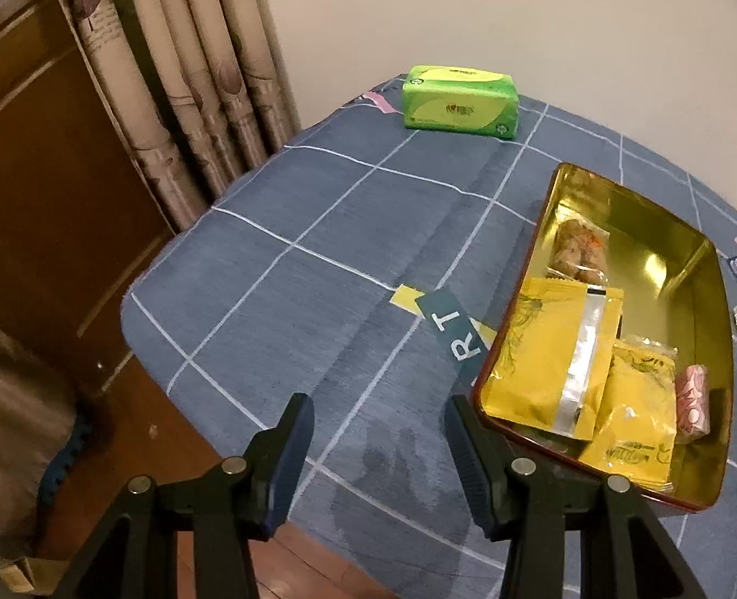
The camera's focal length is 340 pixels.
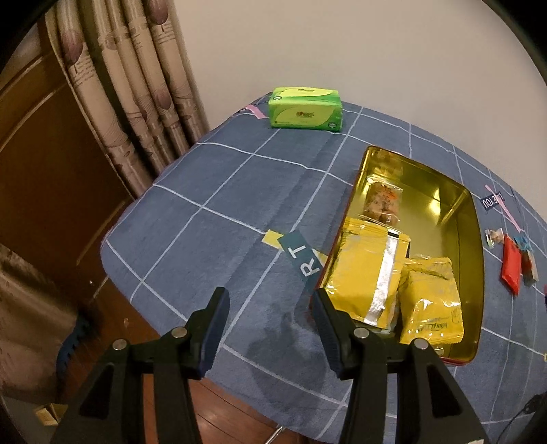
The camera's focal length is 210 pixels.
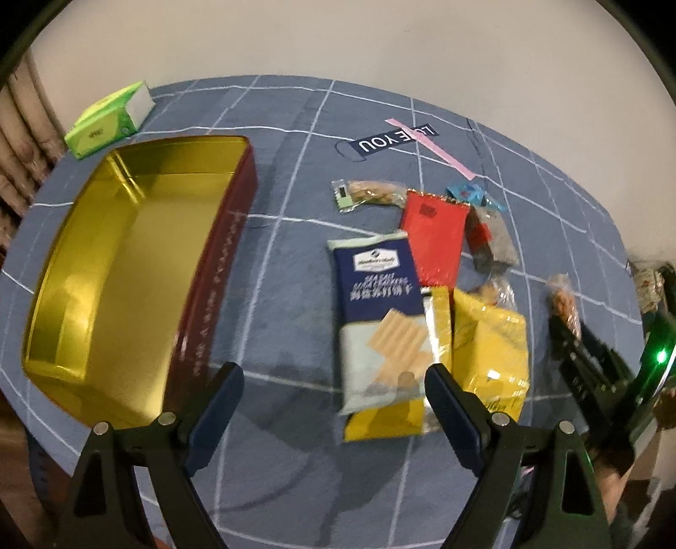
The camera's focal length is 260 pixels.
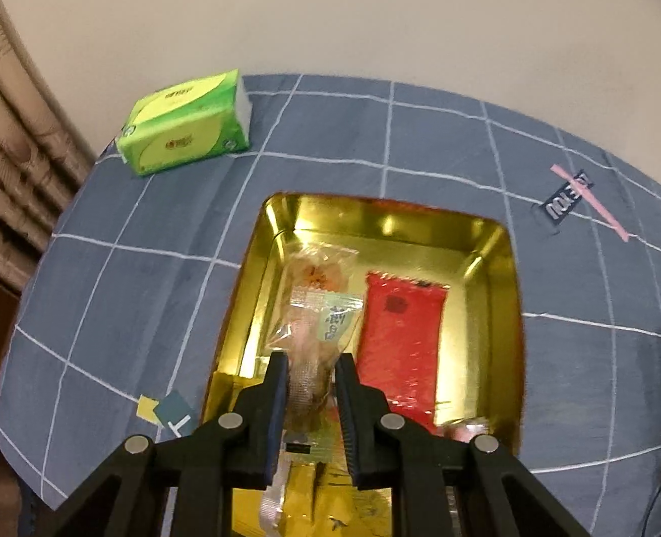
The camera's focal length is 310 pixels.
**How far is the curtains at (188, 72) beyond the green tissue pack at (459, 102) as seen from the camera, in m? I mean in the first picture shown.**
0.179 meters behind.

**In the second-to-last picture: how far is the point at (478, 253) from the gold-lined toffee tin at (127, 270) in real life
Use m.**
About 0.312 meters, straight-line.

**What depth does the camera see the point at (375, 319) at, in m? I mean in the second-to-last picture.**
0.154 meters or so.

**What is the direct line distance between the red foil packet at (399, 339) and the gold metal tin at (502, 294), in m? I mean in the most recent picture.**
Best guess: 0.083 meters.

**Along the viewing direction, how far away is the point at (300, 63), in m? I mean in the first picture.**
Depth: 0.623 meters.

